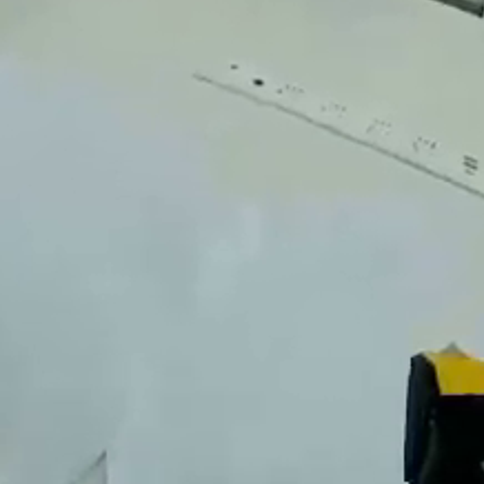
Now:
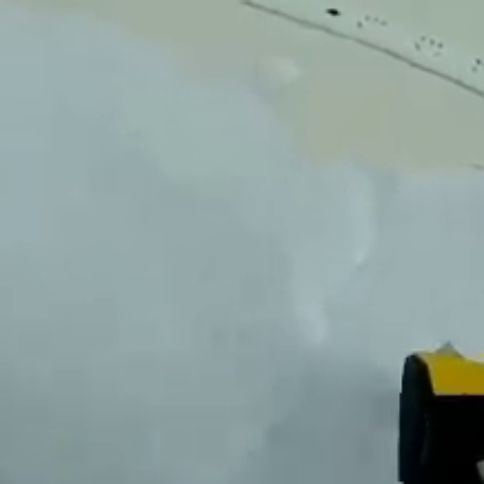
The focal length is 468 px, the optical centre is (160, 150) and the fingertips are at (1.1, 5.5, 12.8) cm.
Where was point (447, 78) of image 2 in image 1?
[349, 138]
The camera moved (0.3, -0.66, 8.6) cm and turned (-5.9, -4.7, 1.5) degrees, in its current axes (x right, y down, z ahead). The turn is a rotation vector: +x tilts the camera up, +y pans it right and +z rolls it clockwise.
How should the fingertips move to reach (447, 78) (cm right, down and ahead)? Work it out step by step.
Match in image 1: (349, 138)
Lens distortion: too large to triangulate
Depth ≈ 23.8 cm
Right of the camera ≈ 17.0 cm
Down from the camera ≈ -4.3 cm
Offset = (right, down, depth) − fingertips = (17.0, -4.3, 23.8) − (1.1, 5.5, 12.8) = (15.9, -9.8, 11.0) cm
Between the fingers? no
